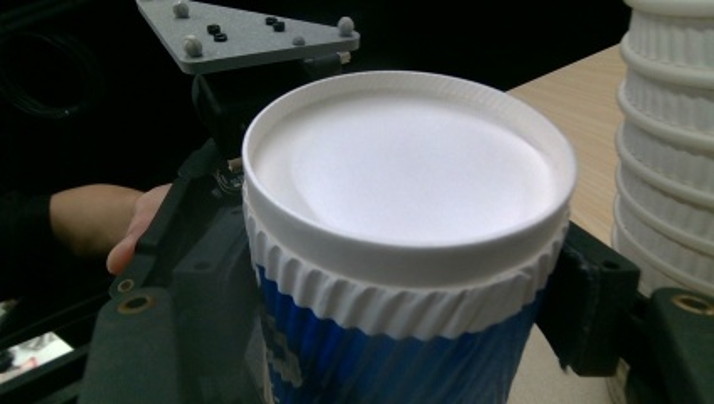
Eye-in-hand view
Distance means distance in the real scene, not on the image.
What distance is there between pixel (76, 41) and pixel (49, 332)? Answer in a sentence.
=> Taking depth into account, pixel (76, 41) and pixel (49, 332) are 894 mm apart.
Distance of pixel (172, 261) from the lens? Answer in a sentence.
=> In camera coordinates, pixel (172, 261) has a depth of 118 mm.
For this image, determine the depth of pixel (659, 327). Answer in a sentence.
=> The photo places pixel (659, 327) at a depth of 62 mm.
Can you tell if pixel (376, 367) is closer to the camera than pixel (76, 41)? Answer yes or no.
=> Yes
Could you estimate how far pixel (506, 206) is from the camera? Answer in a sentence.
=> The camera is separated from pixel (506, 206) by 63 mm.
In this image, is pixel (686, 93) over 40 mm away from the camera? Answer yes or no.
=> Yes
What's the z-distance of pixel (49, 332) from the camera? Answer in a sentence.
=> Pixel (49, 332) sits 366 mm from the camera.
